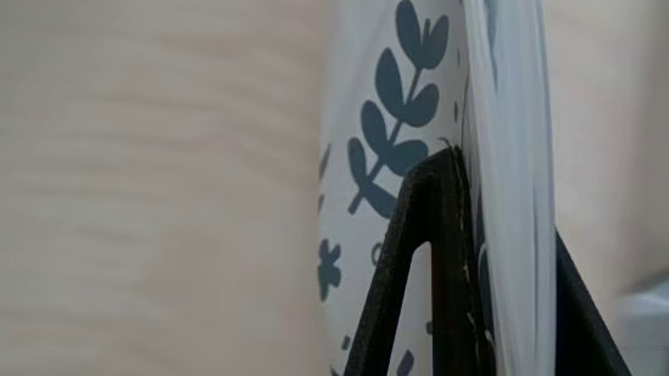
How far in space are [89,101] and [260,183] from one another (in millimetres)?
62

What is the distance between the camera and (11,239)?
229 mm

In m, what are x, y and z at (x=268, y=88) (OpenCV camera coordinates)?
(-0.019, -0.031, 0.250)

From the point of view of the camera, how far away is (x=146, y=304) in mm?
217

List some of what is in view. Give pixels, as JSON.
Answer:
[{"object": "bag", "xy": [467, 23]}]

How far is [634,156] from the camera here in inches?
9.49

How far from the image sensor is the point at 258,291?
0.217 meters

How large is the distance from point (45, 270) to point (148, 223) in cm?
3.0

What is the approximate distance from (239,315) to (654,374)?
24.31 inches

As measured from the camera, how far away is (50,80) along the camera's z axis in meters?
0.256

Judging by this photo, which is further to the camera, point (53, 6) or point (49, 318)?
point (53, 6)

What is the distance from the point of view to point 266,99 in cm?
24.8

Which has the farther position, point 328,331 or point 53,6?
point 53,6

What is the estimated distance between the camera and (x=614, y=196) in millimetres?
231

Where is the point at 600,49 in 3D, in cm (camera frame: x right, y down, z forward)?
(8.6, -4.4, 25.0)

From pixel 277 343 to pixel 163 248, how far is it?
4.3cm

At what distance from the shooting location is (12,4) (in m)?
0.272
